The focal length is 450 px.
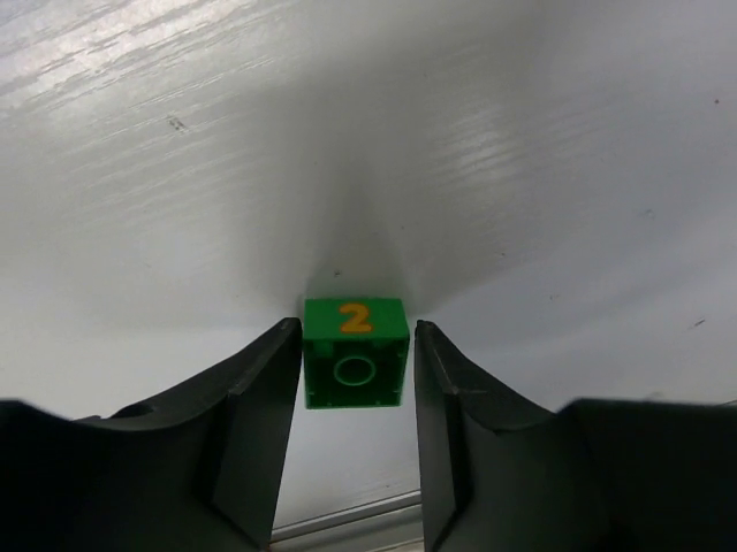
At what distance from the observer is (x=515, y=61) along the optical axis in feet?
0.372

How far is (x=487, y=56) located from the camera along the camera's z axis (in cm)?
11.2

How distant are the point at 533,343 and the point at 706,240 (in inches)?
2.63

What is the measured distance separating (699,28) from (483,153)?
0.060 m

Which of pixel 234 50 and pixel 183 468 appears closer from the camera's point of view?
pixel 183 468

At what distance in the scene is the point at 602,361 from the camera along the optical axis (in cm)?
18.1

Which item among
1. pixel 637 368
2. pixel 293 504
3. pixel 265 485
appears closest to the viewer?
pixel 265 485

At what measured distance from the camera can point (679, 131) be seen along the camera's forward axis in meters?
0.128

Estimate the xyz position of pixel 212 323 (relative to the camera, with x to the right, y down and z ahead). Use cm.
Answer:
(-5.3, 1.5, 15.3)

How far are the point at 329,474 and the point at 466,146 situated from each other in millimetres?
160

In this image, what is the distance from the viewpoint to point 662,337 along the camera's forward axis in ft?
0.578

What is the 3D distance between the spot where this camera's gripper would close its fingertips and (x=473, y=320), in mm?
46

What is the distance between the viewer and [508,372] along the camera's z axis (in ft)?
0.591

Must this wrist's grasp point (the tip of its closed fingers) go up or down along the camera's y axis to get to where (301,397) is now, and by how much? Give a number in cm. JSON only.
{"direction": "down", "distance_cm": 2.9}

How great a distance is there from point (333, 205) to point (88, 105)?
0.067m

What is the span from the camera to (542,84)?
0.117 m

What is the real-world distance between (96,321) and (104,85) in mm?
78

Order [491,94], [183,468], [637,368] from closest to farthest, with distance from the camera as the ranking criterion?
1. [183,468]
2. [491,94]
3. [637,368]

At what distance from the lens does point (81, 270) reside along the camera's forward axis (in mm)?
137

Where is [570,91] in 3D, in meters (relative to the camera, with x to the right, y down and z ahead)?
(0.054, -0.050, 0.119)

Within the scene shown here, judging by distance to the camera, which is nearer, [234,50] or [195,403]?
[195,403]

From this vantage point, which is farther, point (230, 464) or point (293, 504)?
point (293, 504)

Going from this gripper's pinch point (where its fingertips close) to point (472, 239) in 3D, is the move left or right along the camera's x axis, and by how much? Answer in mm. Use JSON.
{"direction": "right", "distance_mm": 39}

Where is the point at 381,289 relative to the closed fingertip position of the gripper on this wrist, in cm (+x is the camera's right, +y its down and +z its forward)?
(1.0, -1.4, 0.2)

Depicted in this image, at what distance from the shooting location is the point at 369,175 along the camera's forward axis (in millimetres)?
128

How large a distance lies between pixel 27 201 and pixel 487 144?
12.9 cm

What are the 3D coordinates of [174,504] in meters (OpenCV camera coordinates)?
(-0.027, 0.031, 0.062)
